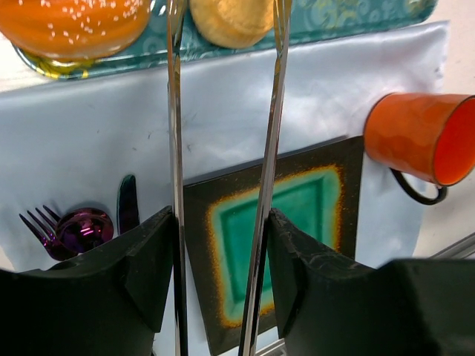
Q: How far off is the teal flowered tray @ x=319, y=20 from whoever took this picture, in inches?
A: About 10.2 inches.
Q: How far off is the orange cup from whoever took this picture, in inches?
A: About 10.7 inches.
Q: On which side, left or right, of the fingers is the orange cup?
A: Right.
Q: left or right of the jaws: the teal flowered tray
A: Right.
